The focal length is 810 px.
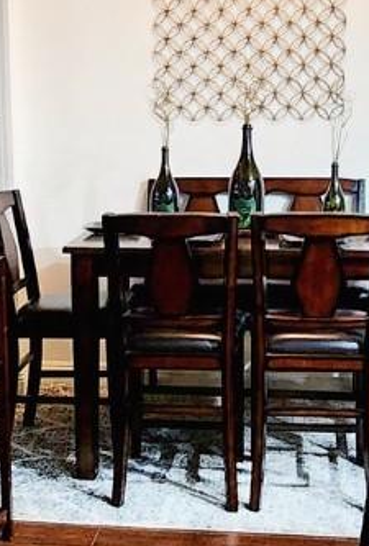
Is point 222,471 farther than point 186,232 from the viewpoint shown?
Yes

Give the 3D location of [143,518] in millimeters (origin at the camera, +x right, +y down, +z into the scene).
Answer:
(-139, 800, 2810)

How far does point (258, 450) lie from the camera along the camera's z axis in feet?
9.21

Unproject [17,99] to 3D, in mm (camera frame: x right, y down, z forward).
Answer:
(-834, -864, 3908)

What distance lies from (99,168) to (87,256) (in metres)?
1.22

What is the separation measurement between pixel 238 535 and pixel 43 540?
0.62 metres

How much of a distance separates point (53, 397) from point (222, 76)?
5.53 feet

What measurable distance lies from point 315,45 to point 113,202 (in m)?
1.25

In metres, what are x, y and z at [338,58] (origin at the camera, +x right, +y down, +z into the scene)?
(0.74, -1.03, 3.80)

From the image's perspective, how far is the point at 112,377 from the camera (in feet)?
9.40

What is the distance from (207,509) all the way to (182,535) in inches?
7.3

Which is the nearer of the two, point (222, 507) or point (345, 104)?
point (222, 507)

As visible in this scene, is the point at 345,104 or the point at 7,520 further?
the point at 345,104

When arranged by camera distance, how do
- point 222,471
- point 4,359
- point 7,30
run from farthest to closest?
point 7,30, point 222,471, point 4,359

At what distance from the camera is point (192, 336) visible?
9.14 feet

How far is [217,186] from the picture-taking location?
12.5 feet

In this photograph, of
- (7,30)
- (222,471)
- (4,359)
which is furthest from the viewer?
(7,30)

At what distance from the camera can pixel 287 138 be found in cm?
388

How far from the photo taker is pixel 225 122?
3.88 m

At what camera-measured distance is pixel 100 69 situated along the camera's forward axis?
3.91 m

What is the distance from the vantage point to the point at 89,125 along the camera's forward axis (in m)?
3.97

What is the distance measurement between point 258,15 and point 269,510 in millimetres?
2200

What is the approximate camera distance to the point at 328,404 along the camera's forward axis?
3.64m
